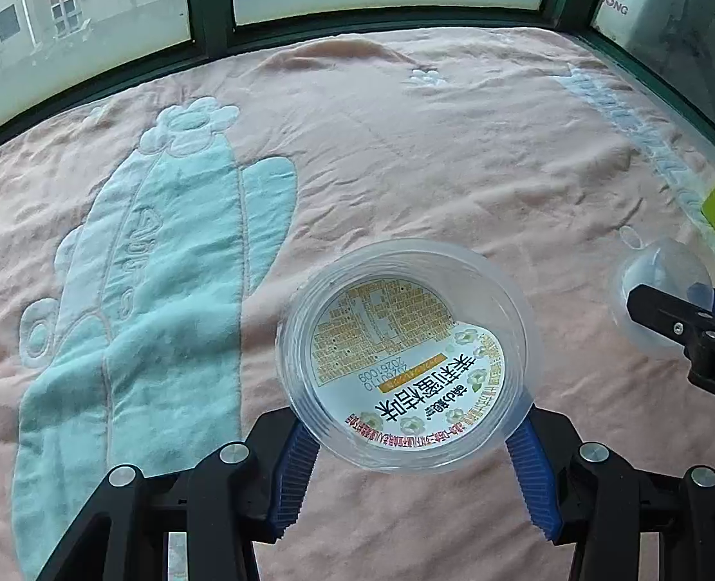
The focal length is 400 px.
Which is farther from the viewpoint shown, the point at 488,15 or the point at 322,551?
the point at 488,15

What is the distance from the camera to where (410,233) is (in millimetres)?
267

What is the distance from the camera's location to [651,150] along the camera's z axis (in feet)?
1.180

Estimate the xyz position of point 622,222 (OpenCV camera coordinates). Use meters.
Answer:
(0.229, -0.059, 0.286)

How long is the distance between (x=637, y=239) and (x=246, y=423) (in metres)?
0.330

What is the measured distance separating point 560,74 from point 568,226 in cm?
31.6

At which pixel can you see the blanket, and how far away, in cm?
(411, 130), 33.3 cm

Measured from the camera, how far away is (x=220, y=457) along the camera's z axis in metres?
0.078

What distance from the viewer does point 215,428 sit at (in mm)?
196

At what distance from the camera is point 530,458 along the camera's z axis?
0.082 metres

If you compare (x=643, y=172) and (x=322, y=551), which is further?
(x=643, y=172)

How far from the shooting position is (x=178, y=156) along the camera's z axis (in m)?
0.310

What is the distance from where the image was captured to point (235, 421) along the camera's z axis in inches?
7.83

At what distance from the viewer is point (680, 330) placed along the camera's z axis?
0.419 feet

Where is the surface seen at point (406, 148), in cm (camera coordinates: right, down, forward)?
(3.9, -12.0, 31.9)

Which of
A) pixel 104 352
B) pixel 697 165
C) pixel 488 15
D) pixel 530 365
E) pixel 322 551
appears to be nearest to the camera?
pixel 530 365

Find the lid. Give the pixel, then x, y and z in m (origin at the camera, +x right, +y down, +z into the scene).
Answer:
(681, 270), at (0.165, -0.009, 0.153)

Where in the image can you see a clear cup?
(407, 355)

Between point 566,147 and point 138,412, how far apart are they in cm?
42.1

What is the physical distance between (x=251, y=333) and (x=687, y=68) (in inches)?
48.39
